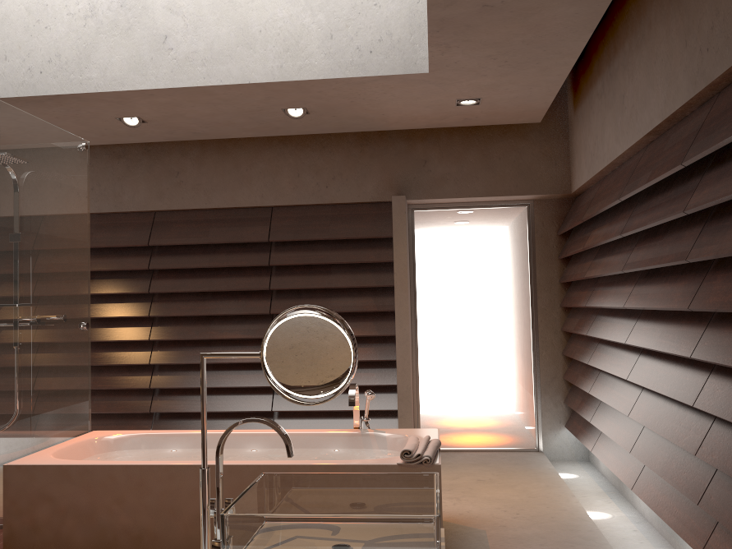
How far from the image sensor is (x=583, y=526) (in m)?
3.87

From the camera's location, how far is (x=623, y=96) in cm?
402

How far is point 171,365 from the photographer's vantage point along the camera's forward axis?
584cm

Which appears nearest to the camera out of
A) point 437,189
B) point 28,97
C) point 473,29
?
point 473,29

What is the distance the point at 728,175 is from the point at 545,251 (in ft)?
10.7

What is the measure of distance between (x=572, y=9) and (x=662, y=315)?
1.48 meters

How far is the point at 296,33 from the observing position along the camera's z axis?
13.8ft

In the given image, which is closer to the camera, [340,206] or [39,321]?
[39,321]

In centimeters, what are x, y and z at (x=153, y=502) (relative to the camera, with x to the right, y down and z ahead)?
(-95, 102, 326)

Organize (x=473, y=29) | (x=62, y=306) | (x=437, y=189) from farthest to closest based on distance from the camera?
(x=437, y=189), (x=62, y=306), (x=473, y=29)

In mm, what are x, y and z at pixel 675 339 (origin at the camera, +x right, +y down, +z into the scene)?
(1317, 277, 3124)

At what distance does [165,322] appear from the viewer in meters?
5.84

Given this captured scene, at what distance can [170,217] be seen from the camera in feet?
19.4

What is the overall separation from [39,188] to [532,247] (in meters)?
3.69

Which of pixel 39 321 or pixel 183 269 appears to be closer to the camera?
pixel 39 321

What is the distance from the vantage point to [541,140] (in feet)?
18.4

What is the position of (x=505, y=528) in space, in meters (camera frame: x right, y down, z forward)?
(0.73, 1.34, 3.85)

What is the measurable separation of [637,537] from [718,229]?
6.48 feet

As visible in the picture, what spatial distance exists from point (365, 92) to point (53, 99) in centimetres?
192

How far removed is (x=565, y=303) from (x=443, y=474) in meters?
1.60

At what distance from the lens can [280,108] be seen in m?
4.80

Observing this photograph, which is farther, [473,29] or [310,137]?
[310,137]

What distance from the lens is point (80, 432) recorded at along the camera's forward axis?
13.5 feet
